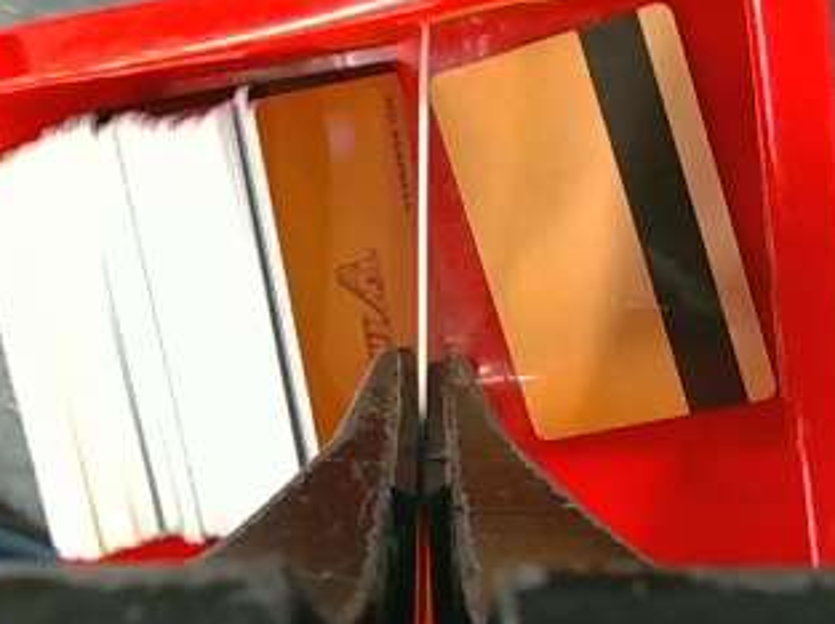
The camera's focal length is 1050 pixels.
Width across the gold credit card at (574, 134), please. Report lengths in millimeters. 47 mm
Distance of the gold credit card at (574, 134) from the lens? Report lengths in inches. 7.7 in
